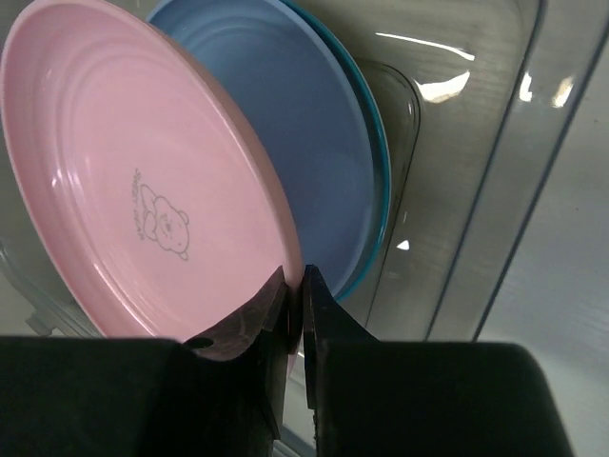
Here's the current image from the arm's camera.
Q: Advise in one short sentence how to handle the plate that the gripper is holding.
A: Keep a firm but gentle grip on its rim and lift it slowly so it doesn't slip or knock the other plates.
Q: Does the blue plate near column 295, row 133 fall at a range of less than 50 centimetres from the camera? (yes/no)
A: Yes.
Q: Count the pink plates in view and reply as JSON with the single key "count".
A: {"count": 1}
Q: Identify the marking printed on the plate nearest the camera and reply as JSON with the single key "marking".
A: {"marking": "grey line drawing of a cartoon bear with small lettering"}
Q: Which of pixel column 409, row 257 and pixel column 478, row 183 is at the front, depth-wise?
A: Pixel column 478, row 183.
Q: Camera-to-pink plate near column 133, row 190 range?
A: 19.2 centimetres.
